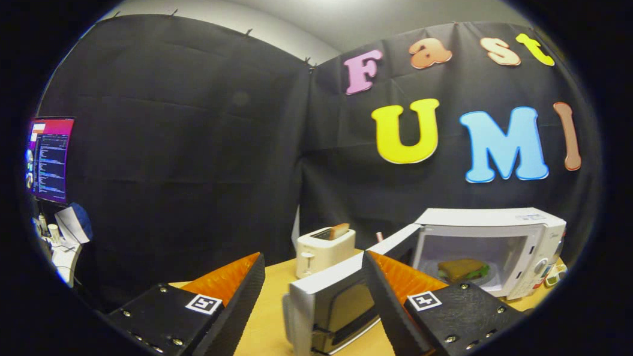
The surface at (235,136) lies at roughly 863 mm from the camera.
The distance separating the surface at (171,194) and the surface at (452,218) is roughly 966 mm.
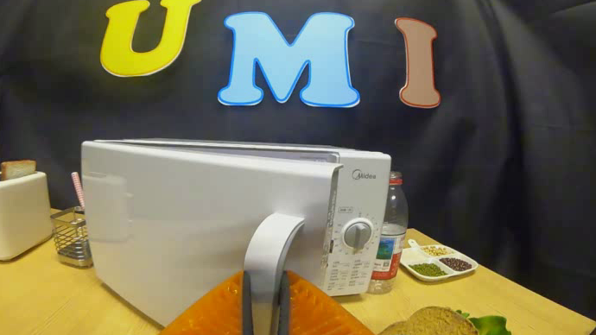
The surface at (173,133) lies at roughly 658 mm from the camera.
The distance separating the surface at (442,30) and the surface at (316,137) is roughly 574 mm.
